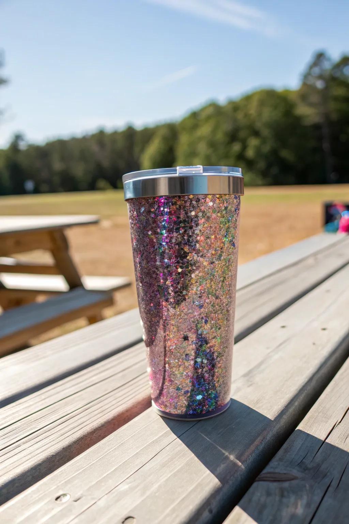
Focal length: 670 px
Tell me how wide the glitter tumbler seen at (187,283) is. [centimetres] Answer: A gripper closing on the glitter tumbler seen at (187,283) needs an opening of about 7 centimeters.
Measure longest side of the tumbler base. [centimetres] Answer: The actual length of the tumbler base is close to 5 centimeters.
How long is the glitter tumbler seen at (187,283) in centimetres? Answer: From one end to the other, the glitter tumbler seen at (187,283) is roughly 18 centimeters.
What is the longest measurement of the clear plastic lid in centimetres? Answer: Based on the photo, the length of the clear plastic lid is estimated at 9 centimeters.
